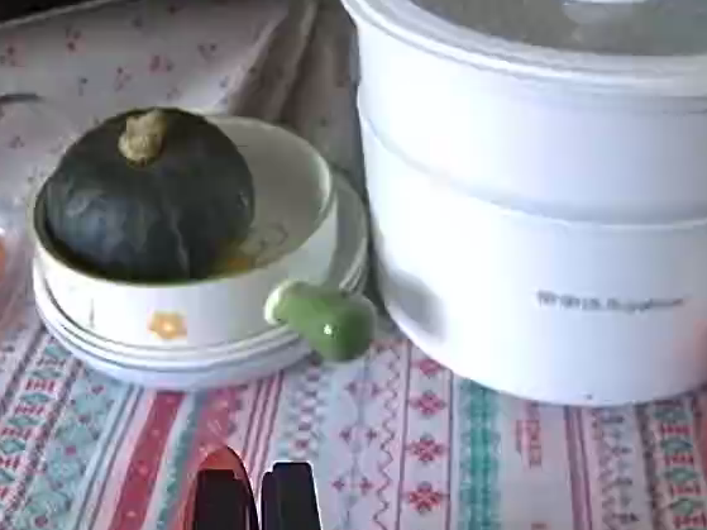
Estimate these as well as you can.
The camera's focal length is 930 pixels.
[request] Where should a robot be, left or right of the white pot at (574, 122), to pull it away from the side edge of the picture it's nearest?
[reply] left
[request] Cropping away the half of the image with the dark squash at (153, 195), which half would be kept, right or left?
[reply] right
